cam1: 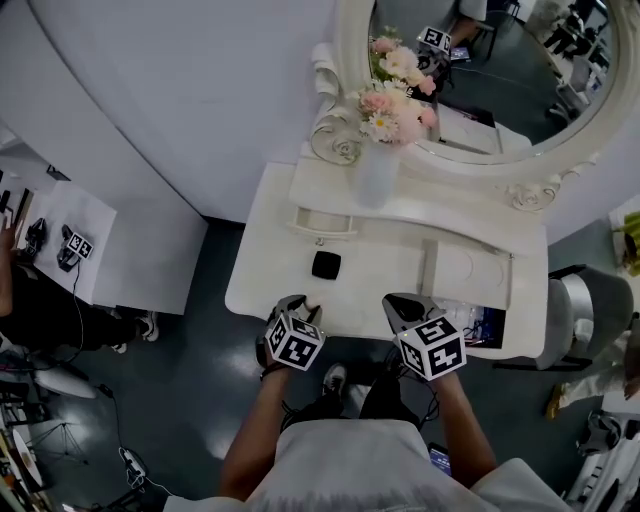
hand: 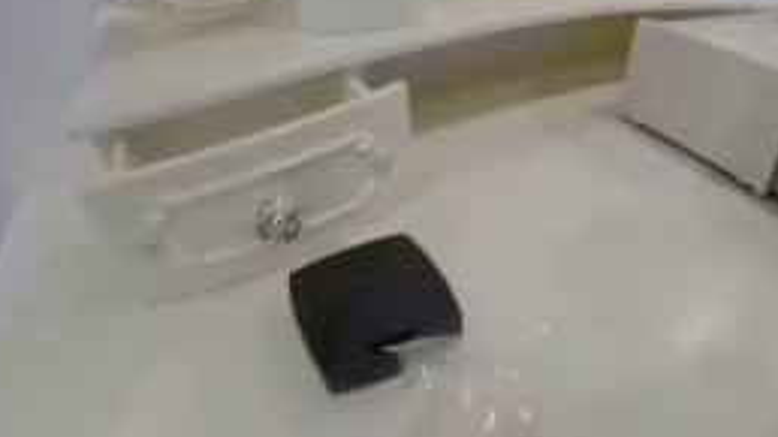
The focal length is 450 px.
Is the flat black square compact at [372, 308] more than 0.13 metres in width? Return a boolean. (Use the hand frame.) False
